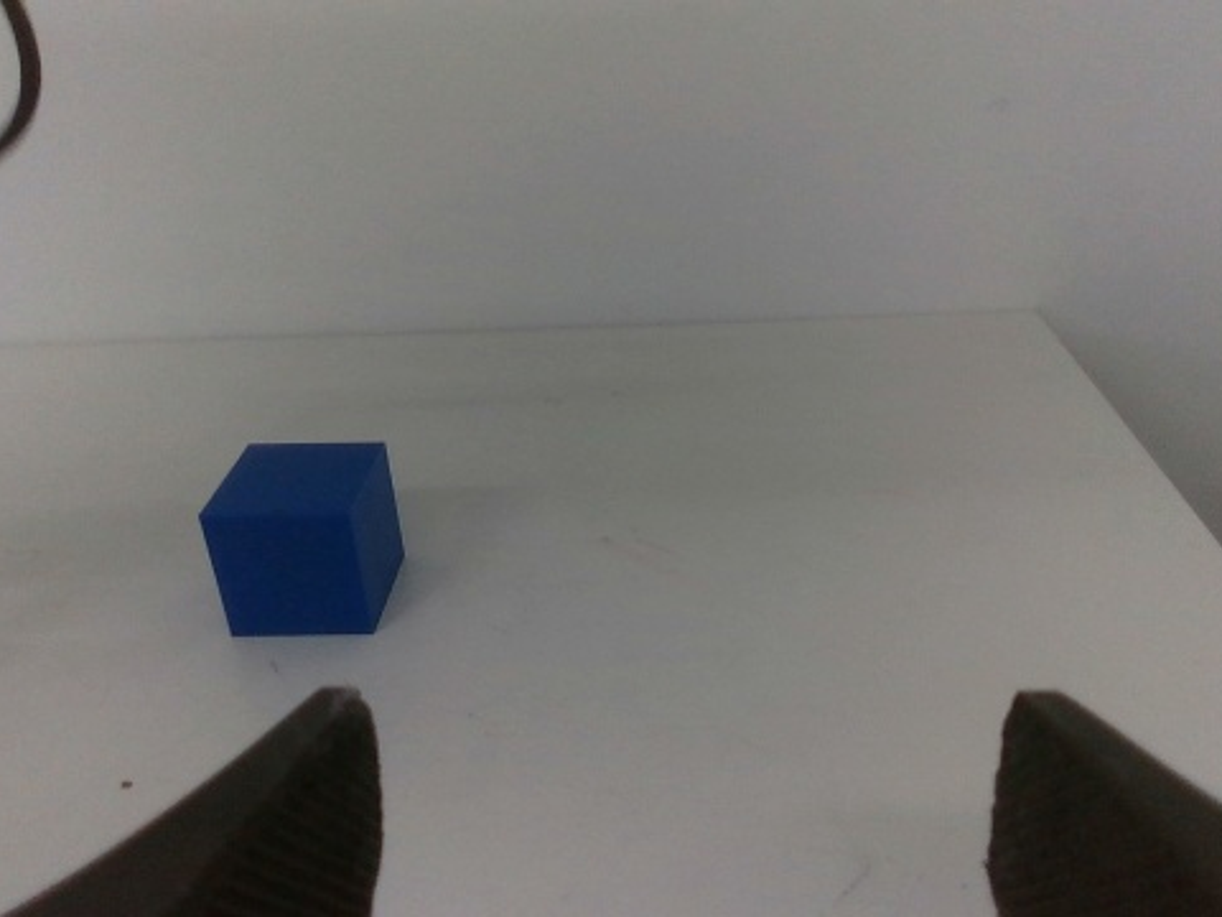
<question>Before I pick it up, is the blue cube wider than 0.1 meters? Answer yes or no.</question>
<answer>no</answer>
<question>Tell me how far into the scene the blue cube sits, measured from the camera. Measure in metres.</question>
<answer>0.391 meters</answer>
